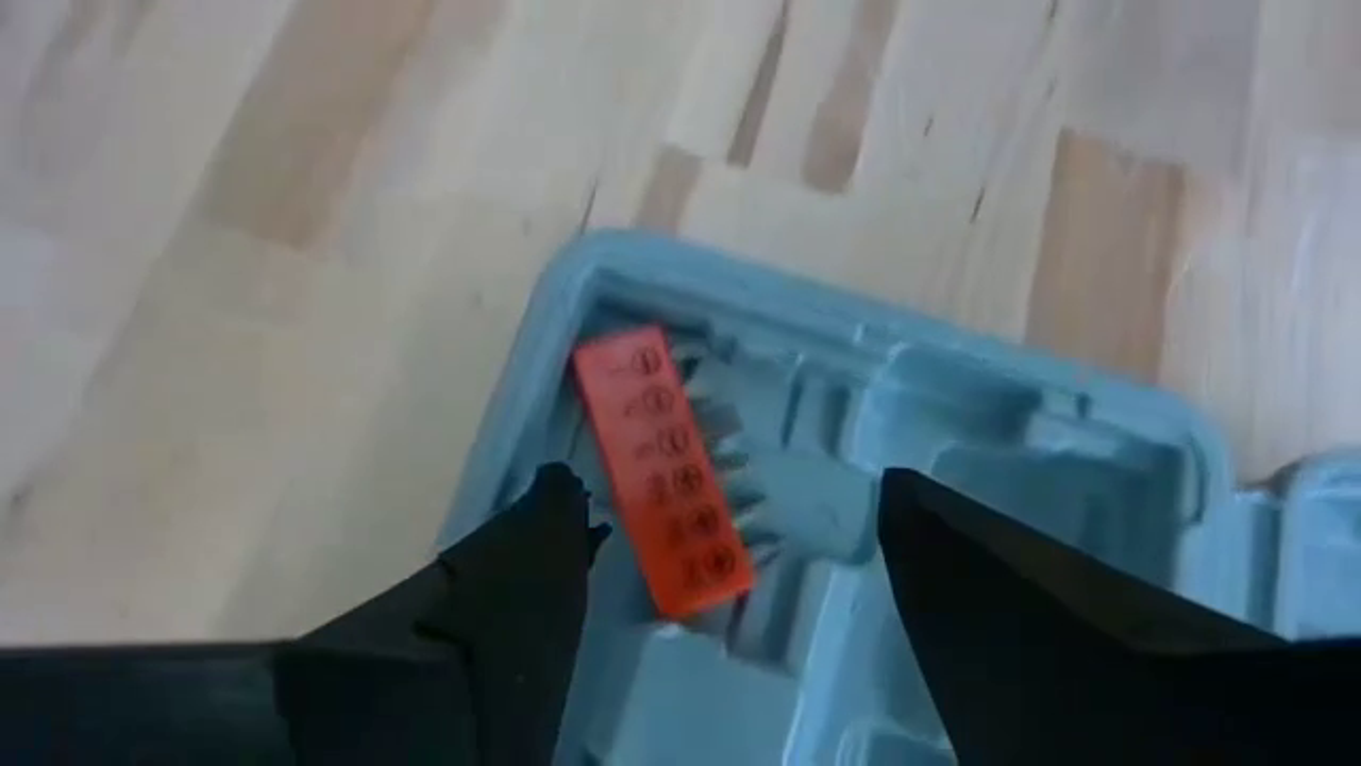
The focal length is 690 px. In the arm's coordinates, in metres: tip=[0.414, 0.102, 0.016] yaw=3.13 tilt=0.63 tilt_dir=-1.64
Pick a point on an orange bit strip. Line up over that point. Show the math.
Orange bit strip: pixel (664, 473)
Where the gripper would land: (737, 511)
Offset right in the image ≈ -0.013 m
Offset up in the image ≈ 0.007 m
Image right, in the arm's axes = (cos(yaw), sin(yaw)) = (cos(3.13), sin(3.13)) = (-1.000, 0.012)
Image up, in the arm's axes = (-sin(yaw), cos(yaw)) = (-0.012, -1.000)
Move = offset right × image right + offset up × image up = -0.013 × (-1.000, 0.012) + 0.007 × (-0.012, -1.000) = (0.013, -0.007) m
Target = tip + move = (0.414, 0.102) + (0.013, -0.007) = (0.427, 0.095) m
Length of the move = √(0.013² + (-0.007)²) = 0.015 m
Already lined up (within 0.02 m)? 0.015 < 0.02, so yes
